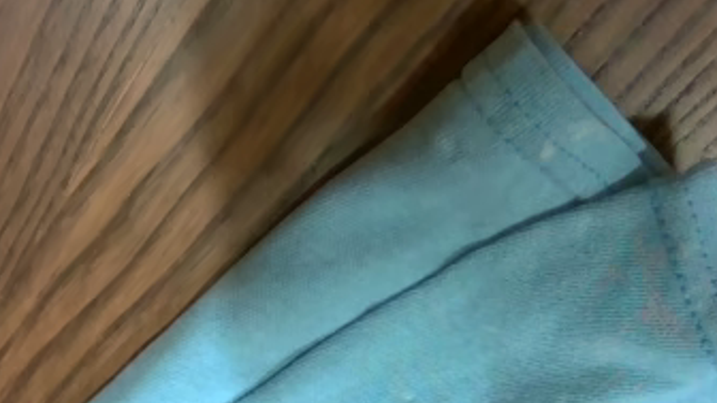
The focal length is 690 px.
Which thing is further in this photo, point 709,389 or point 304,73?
point 709,389

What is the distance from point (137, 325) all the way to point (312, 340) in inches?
1.79

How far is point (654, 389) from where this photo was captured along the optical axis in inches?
6.56

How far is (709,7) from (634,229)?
0.047 metres

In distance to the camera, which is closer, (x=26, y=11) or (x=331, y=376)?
(x=26, y=11)

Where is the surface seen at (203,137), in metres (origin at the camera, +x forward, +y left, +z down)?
(0.155, 0.034, -0.014)

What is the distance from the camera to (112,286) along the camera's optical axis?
0.172 meters

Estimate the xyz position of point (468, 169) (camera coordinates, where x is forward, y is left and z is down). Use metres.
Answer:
(0.150, -0.024, -0.007)

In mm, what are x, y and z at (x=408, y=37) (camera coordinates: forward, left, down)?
(145, -10, -33)

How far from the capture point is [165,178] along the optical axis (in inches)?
6.28

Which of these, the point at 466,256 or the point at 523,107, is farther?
the point at 466,256

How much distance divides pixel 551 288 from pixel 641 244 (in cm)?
2.3

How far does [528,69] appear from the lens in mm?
140

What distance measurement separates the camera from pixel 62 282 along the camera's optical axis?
0.172 meters

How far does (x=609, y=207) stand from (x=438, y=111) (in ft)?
0.142

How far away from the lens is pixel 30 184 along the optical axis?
16.1cm

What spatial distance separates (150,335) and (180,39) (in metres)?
0.077

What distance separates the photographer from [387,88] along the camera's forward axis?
0.490ft

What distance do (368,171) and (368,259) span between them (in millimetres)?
23

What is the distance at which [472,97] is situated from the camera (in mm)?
144

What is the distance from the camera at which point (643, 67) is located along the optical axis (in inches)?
5.74
